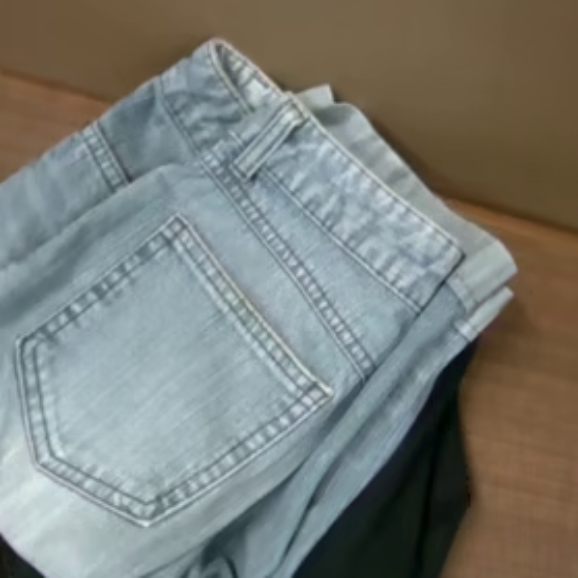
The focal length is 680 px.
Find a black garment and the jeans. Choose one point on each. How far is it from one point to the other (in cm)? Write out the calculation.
Black garment: pixel (376, 556), depth ≈ 33.6 cm
Jeans: pixel (189, 328), depth ≈ 34.7 cm
Offset in the image plane ≈ 14.8 cm
Depth offset = 34.7 − 33.6 = 1.1 cm
Distance = √(offset in the image plane² + depth offset²) = √(14.8² + 1.1²) = 14.8 cm
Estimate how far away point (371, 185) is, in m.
0.352
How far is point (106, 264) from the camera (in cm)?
35.6
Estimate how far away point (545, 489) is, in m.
0.391
